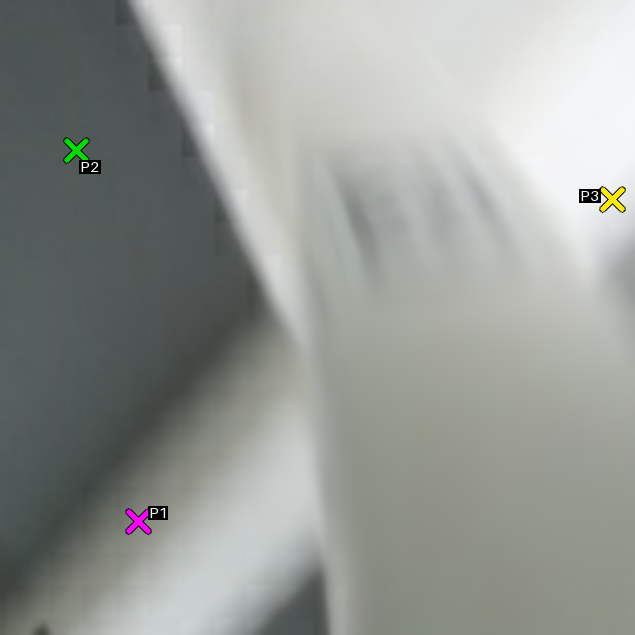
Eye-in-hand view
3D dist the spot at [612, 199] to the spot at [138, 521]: 14.1 cm
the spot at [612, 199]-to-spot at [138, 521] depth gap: 3.6 cm
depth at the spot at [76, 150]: 17.0 cm
